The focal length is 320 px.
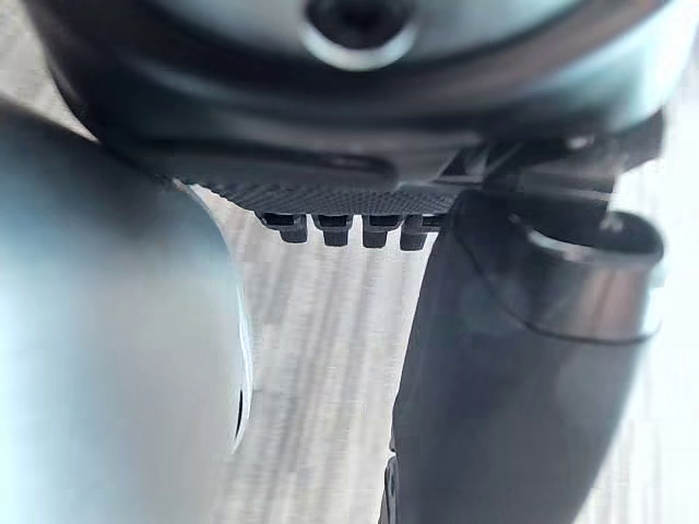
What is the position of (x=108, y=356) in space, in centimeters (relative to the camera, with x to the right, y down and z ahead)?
(-4.1, 1.2, 5.3)

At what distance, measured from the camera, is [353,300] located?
2.161ft

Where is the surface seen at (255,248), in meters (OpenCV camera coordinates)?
(-0.196, -0.058, 0.588)

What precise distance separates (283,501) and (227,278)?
2.019ft

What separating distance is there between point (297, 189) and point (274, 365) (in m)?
0.56

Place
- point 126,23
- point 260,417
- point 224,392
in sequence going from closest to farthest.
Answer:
point 126,23
point 224,392
point 260,417

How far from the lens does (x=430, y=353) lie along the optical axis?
0.179 feet

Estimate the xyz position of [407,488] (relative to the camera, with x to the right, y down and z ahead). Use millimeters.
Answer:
(8, 39, 60)

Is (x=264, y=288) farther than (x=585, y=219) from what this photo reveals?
Yes

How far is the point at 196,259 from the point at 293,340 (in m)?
0.55

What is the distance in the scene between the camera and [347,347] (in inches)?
25.27

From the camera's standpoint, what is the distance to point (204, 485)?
0.245 ft

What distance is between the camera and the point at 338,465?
60.7 cm

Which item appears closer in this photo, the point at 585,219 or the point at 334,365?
the point at 585,219

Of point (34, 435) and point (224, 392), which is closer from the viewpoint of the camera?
point (34, 435)

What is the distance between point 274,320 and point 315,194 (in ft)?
1.81

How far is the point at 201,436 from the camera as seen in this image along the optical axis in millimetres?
72

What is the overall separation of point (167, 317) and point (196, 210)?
0.088ft

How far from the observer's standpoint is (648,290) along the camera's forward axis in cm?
4.4

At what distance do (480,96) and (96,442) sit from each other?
0.247 feet

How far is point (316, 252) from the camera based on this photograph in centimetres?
63.7

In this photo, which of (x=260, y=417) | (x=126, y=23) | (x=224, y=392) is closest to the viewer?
(x=126, y=23)

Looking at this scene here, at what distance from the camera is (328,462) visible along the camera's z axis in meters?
0.60
